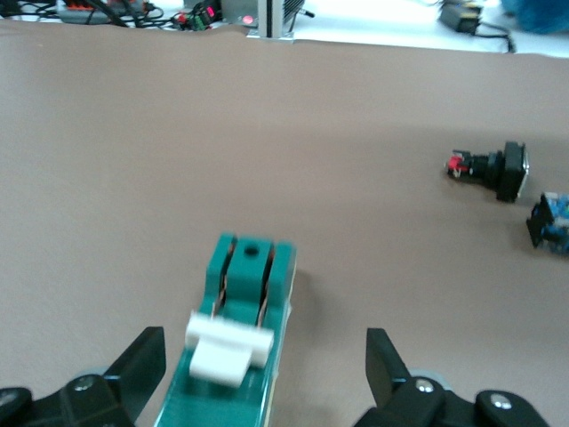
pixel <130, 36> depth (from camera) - 59cm
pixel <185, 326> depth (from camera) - 20cm
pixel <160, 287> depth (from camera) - 22cm
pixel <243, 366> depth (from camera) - 15cm
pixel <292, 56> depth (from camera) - 55cm
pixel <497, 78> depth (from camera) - 51cm
